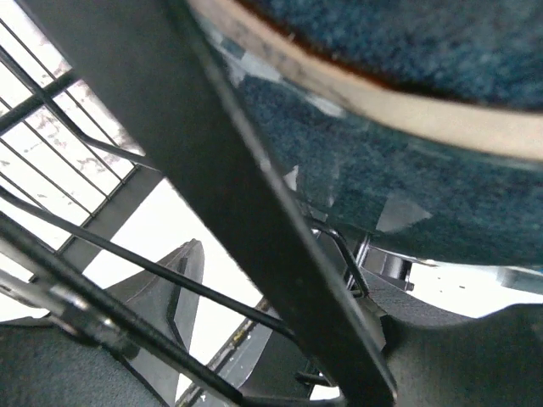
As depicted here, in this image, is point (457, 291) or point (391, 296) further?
point (457, 291)

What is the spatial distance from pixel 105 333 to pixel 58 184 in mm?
238

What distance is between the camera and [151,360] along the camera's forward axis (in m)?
0.087

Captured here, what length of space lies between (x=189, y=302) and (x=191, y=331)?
0.043 ft

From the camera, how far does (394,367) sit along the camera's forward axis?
0.198 ft

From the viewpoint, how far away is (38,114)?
24.1 centimetres

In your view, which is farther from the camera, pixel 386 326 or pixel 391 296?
pixel 391 296

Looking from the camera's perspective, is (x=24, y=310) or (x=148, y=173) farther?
(x=148, y=173)

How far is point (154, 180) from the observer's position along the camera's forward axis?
0.318m

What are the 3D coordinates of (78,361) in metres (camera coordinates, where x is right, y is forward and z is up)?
(-0.033, 0.055, -0.026)

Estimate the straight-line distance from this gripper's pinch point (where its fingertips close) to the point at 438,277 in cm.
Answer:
39.4

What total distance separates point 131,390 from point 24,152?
0.758ft

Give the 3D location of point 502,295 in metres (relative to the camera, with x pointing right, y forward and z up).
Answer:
(0.301, 0.433, -0.116)

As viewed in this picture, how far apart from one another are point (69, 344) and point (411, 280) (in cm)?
48.0

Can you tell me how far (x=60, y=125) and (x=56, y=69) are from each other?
4.3cm

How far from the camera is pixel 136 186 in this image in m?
0.303

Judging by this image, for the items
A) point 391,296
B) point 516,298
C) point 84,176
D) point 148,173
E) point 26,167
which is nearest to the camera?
point 391,296

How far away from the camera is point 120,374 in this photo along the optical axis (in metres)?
0.070

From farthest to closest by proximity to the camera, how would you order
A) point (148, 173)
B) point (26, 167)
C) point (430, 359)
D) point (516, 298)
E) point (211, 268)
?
point (516, 298), point (211, 268), point (148, 173), point (26, 167), point (430, 359)

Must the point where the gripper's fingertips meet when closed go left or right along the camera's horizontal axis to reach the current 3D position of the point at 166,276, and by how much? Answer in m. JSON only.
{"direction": "left", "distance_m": 0.026}

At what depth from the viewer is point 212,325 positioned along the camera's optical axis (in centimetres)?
38.2

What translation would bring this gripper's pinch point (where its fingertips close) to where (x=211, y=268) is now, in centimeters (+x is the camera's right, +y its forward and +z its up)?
(-6.5, 23.0, -5.0)

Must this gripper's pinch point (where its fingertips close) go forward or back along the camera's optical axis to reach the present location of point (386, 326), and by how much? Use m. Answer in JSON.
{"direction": "back", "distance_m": 0.086}

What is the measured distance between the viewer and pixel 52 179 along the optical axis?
9.81 inches

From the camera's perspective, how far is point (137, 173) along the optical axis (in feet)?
0.995

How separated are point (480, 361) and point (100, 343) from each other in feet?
0.201

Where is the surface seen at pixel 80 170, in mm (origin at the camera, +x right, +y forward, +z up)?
(-156, 265, 30)
